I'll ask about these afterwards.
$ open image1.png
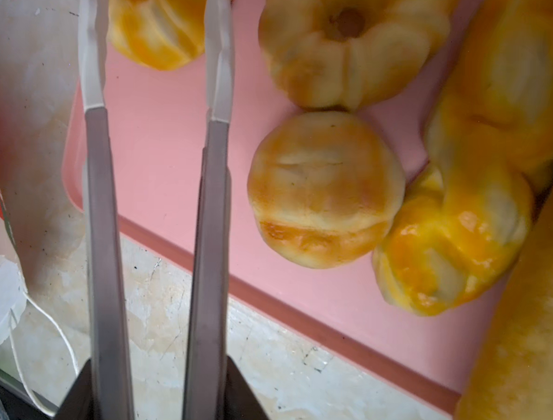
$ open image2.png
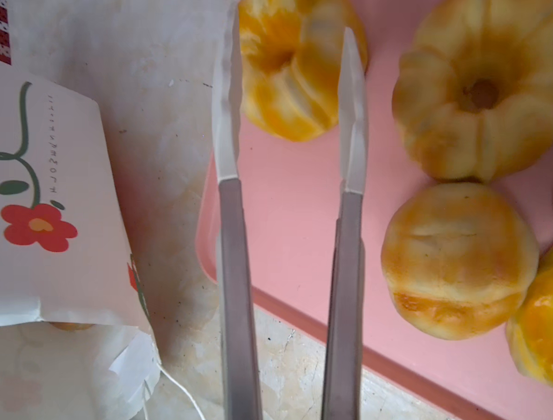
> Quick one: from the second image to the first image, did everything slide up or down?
Up.
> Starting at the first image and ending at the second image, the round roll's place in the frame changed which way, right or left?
Right.
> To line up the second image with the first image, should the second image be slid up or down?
Up.
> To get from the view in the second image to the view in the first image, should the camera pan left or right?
Right.
